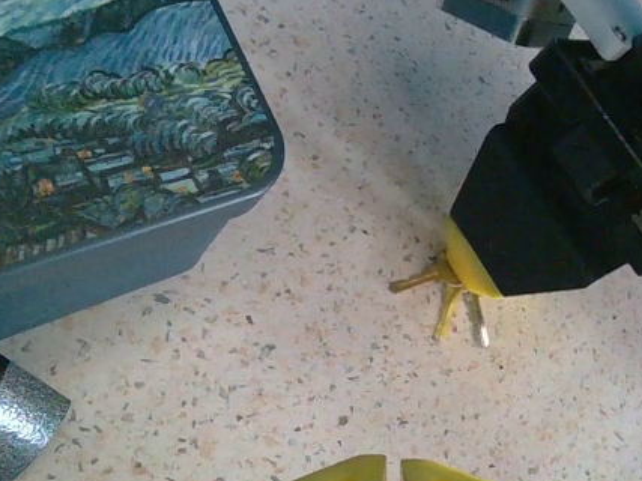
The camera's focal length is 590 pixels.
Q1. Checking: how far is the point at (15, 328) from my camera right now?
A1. About 0.168 meters

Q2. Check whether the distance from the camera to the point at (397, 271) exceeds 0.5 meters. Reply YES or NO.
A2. NO

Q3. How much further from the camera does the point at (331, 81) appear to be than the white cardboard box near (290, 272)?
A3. Not found

